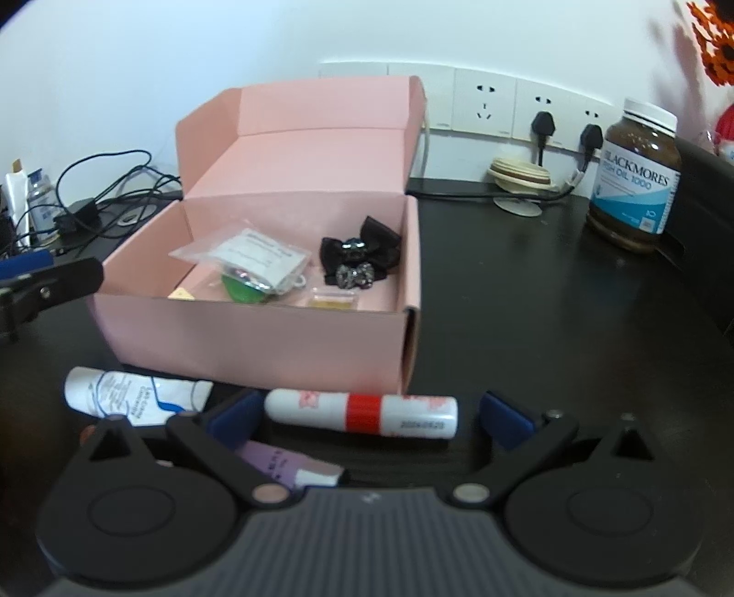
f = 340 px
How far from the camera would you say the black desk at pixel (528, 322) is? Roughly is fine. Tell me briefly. 0.20 m.
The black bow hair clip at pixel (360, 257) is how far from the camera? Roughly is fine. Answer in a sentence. It's 0.22 m away.
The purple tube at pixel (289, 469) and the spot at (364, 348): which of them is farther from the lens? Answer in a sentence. The spot at (364, 348) is further.
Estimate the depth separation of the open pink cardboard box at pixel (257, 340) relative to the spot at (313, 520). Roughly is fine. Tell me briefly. 0.09 m.
